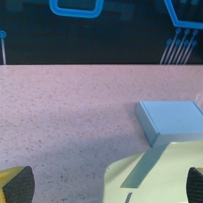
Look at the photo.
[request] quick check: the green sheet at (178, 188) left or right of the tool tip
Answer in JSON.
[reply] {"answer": "right"}
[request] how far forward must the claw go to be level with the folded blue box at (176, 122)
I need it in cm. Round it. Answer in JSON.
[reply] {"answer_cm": 32}
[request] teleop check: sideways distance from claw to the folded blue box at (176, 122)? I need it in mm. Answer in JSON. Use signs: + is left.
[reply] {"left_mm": -141}
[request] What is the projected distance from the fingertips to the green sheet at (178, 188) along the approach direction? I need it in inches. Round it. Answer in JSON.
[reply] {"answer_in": 4}
